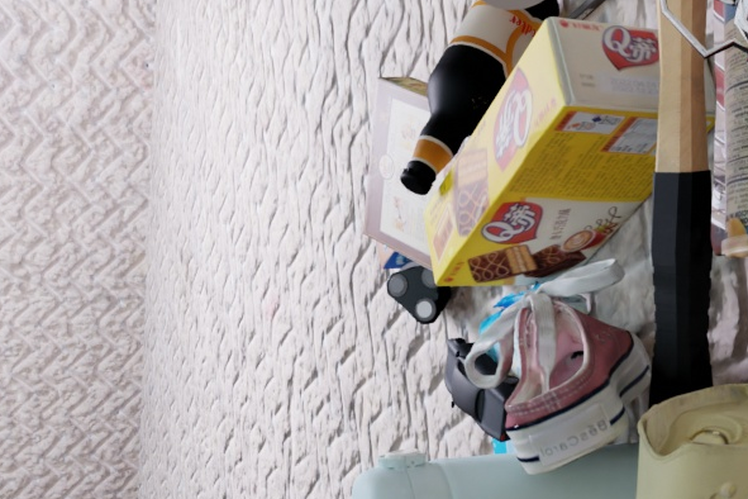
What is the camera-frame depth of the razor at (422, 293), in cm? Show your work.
Opposite edges: (387, 262), (441, 312)
Real span parallel to the image plane ≈ 6.9 cm
Span in the image = √((441 − 387)² + (312 − 262)²) = 74 px
Focal length ≈ 1160 px
Distance from the camera = focal length × real span ÷ span in the image = 1160 × 6.9 ÷ 74 = 108.2 cm
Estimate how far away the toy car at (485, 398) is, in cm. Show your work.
Opposite edges: (449, 339), (504, 440)
Real span parallel to the image plane ≈ 8.3 cm
Span in the image = √((504 − 449)² + (440 − 339)²) = 115 px
Distance from the camera = focal length × real span ÷ span in the image = 1160 × 8.3 ÷ 115 = 83.7 cm
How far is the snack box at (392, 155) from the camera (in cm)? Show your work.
Opposite edges: (396, 77), (399, 254)
Real span parallel to the image plane ≈ 15.1 cm
Span in the image = √((399 − 396)² + (254 − 77)²) = 177 px
Distance from the camera = focal length × real span ÷ span in the image = 1160 × 15.1 ÷ 177 = 99.0 cm
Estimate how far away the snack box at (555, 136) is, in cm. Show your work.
Opposite edges: (649, 29), (477, 285)
Real span parallel to the image plane ≈ 20.4 cm
Span in the image = √((649 − 477)² + (285 − 29)²) = 308 px
Distance from the camera = focal length × real span ÷ span in the image = 1160 × 20.4 ÷ 308 = 76.8 cm
